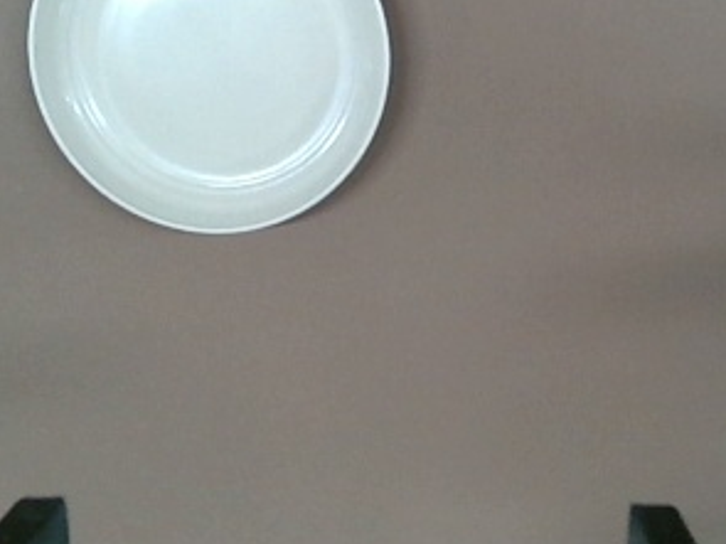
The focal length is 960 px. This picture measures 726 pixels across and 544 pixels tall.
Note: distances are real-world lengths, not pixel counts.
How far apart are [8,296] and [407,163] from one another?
0.259m

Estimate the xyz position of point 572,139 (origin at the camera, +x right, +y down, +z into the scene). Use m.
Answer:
(0.122, -0.077, 0.544)

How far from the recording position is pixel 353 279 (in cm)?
58.2

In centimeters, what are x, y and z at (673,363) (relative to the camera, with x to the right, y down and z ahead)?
(19.2, 5.6, 58.5)

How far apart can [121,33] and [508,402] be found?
320 mm

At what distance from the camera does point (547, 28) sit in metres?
0.524

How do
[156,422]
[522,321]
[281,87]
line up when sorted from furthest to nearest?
[156,422], [522,321], [281,87]

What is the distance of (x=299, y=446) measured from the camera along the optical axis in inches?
24.43

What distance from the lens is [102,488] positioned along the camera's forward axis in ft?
2.100

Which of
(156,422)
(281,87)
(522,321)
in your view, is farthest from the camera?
(156,422)

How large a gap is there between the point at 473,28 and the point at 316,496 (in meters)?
0.313

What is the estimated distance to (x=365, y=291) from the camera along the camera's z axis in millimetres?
584

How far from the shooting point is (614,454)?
1.993 ft

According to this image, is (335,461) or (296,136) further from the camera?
(335,461)

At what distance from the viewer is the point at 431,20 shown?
0.527 meters

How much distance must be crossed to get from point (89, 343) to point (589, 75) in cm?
34.5

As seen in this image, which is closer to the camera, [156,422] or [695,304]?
[695,304]

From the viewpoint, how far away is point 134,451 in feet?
2.066

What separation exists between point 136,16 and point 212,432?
262 mm

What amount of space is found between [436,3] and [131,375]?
297 millimetres

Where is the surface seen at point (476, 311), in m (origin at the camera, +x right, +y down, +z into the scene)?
(0.069, 0.023, 0.583)

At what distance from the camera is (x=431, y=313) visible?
1.921 feet

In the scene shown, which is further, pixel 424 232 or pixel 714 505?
pixel 714 505
